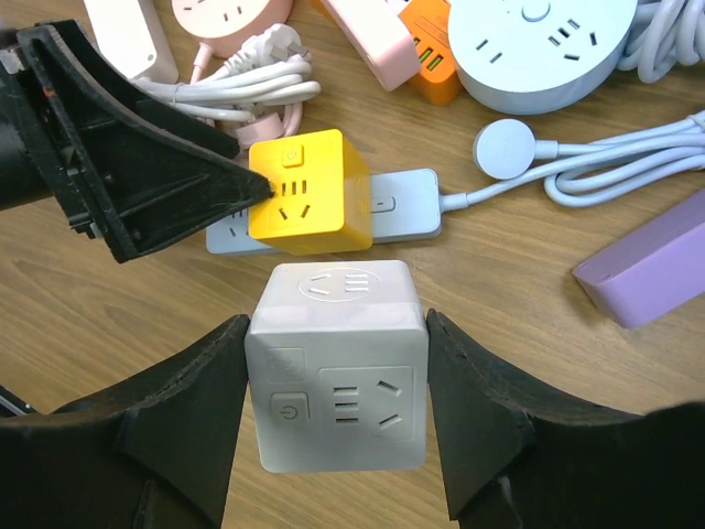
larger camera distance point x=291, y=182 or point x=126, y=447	point x=291, y=182
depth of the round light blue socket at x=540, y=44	24.0 centimetres
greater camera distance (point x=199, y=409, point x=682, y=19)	point x=682, y=19
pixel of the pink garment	not visible
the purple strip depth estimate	21.5 centimetres
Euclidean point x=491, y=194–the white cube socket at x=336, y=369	19.1 centimetres
